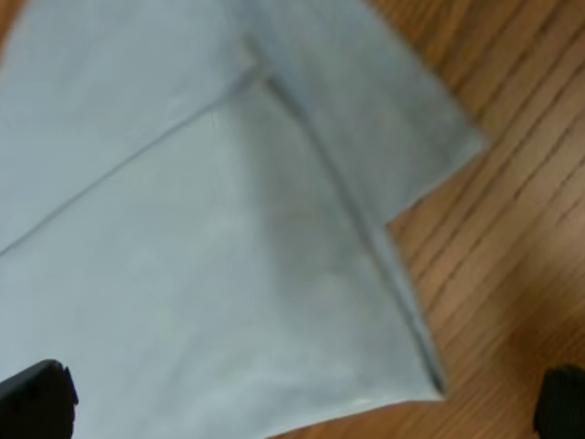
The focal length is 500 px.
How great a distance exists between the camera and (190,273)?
0.729ft

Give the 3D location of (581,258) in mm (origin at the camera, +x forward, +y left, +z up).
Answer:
(198, -116, -16)

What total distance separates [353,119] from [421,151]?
0.028 m

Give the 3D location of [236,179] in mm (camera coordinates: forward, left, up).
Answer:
(200, 22, 16)

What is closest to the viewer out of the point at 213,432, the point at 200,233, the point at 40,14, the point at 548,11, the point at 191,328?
the point at 548,11

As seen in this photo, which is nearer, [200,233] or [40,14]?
[40,14]

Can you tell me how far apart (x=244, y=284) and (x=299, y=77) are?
0.305 feet

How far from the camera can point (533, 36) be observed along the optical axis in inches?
6.47

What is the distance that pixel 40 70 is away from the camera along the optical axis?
0.623ft

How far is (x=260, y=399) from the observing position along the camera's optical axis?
0.824 ft

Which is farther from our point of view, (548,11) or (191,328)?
(191,328)

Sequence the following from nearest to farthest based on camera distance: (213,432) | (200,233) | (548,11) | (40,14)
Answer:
(548,11) < (40,14) < (200,233) < (213,432)

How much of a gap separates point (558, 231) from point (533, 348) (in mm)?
58

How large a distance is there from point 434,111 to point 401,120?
0.041 ft

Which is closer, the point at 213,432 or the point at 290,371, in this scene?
the point at 290,371

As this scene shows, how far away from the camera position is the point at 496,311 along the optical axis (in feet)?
0.700

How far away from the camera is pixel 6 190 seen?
0.708 ft

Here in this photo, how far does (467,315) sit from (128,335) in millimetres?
157

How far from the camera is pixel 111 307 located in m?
0.236

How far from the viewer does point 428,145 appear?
0.185 m

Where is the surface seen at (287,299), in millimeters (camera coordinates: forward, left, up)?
(223, 2, -35)

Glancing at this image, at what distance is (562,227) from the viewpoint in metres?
0.193
